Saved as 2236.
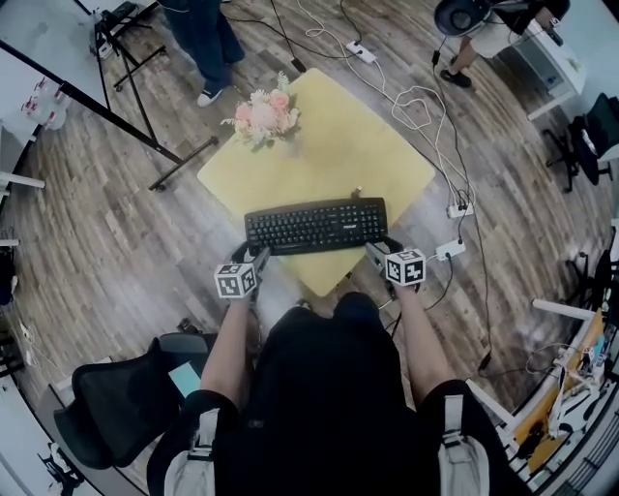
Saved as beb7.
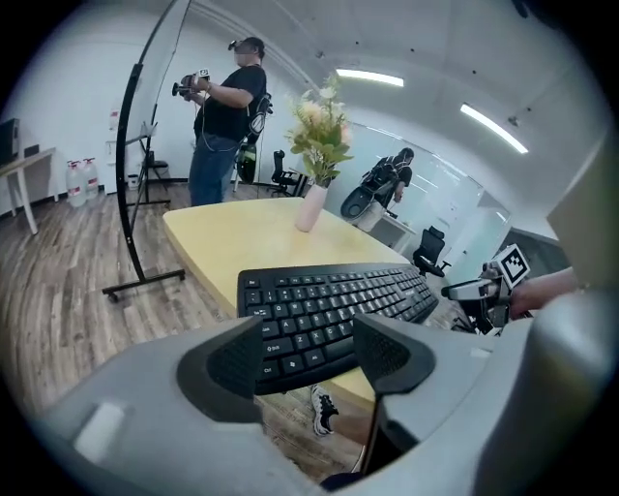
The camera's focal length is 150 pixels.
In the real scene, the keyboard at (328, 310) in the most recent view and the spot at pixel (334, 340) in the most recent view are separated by four centimetres, point to point.
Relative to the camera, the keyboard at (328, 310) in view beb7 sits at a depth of nineteen centimetres.
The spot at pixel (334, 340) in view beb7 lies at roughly sixteen centimetres from the camera.
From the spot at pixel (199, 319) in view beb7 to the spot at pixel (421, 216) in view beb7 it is four hundred three centimetres.
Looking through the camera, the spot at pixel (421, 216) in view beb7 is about two hundred eighty-one centimetres away.
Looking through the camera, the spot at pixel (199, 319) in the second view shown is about seventy-seven centimetres away.
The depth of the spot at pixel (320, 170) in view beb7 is thirty-five centimetres.
